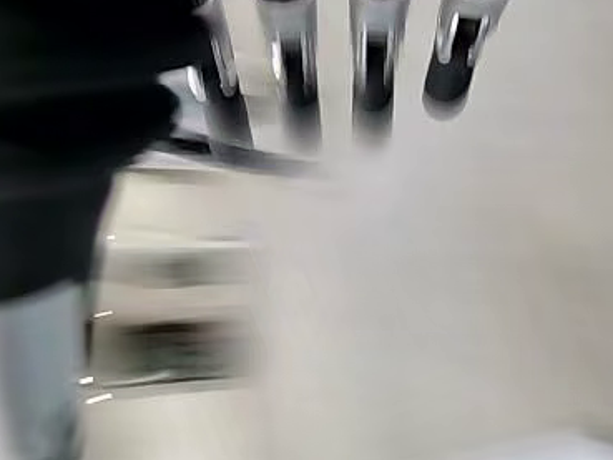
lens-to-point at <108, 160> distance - 2.2 inches.
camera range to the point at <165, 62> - 2.1 inches.
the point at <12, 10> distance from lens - 1.7 inches.
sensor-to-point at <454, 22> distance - 5.8 inches.
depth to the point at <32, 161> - 2.0 inches.
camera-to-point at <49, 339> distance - 2.8 inches.
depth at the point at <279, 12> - 6.5 inches.
